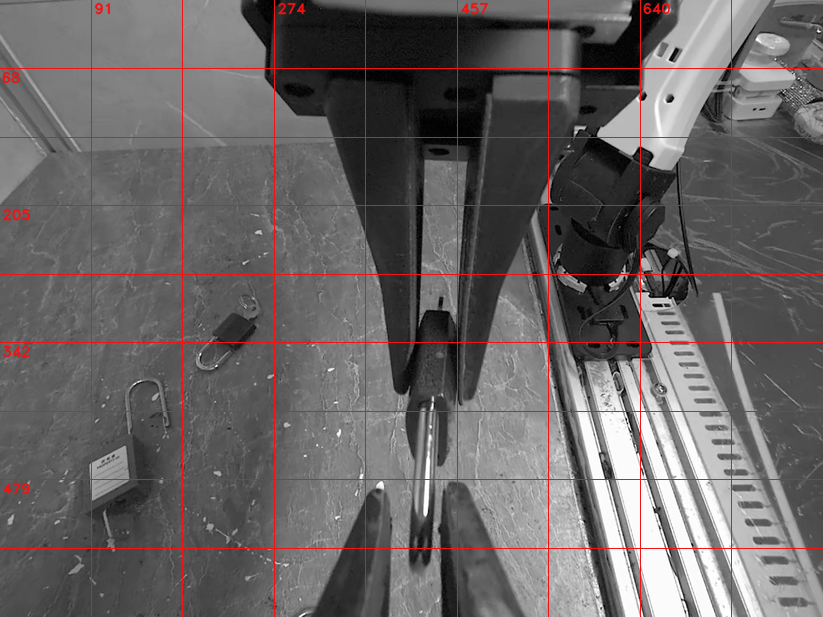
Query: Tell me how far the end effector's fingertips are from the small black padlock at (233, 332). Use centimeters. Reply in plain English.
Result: About 36.9cm.
